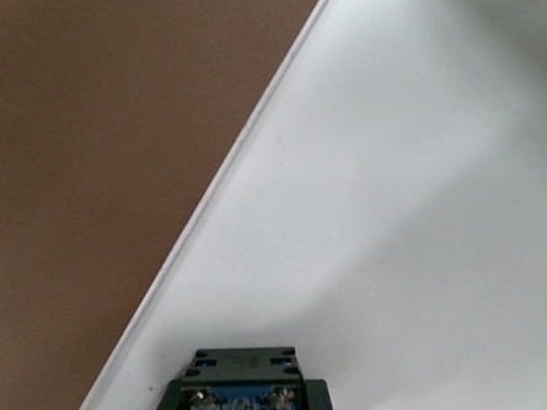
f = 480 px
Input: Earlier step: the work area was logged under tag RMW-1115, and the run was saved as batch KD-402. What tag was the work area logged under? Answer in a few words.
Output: Tag RMW-1115
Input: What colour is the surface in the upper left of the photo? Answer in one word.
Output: Brown
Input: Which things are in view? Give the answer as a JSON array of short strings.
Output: ["brown surface", "white panel with a raised edge", "black gripper part"]
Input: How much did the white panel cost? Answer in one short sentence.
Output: The photo can't tell me what the panel cost.
Input: What's the depth of the white drawer floor at x=473, y=242 in this frame? Use cm. Number only.
Output: 15.9
